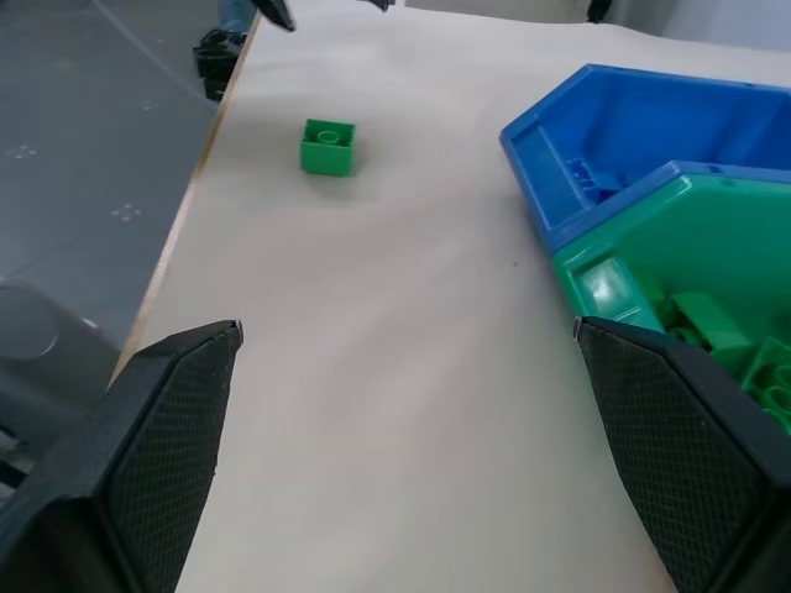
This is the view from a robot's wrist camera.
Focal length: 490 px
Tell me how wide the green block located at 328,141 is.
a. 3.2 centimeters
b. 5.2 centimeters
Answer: a. 3.2 centimeters
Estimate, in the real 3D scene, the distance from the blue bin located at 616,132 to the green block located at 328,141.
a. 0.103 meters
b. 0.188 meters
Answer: b. 0.188 meters
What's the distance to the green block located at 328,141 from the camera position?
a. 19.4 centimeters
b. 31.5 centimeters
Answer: b. 31.5 centimeters
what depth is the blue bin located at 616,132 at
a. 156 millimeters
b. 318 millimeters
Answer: b. 318 millimeters
